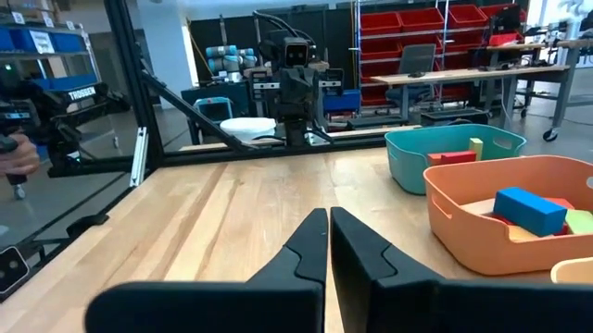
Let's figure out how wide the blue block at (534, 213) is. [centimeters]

3.9 centimeters, roughly.

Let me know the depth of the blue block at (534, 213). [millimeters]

I'd estimate 322 millimeters.

